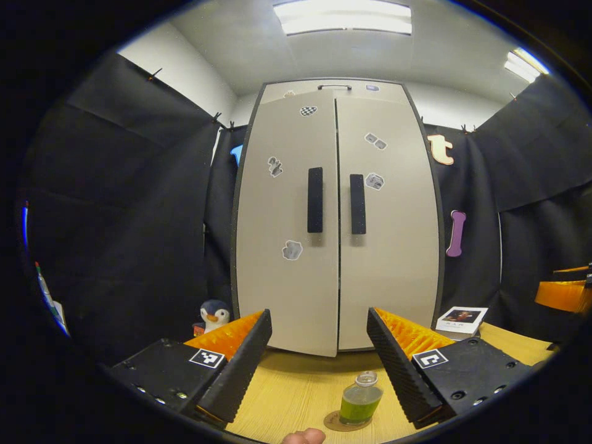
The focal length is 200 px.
How far away from the viewer does the penguin toy at pixel (214, 314) sit?
0.567 m
please estimate depth for the flat box at pixel (460, 317)
0.434 m
How far is the surface at (249, 151) from me, looking through this camera?
0.516 m
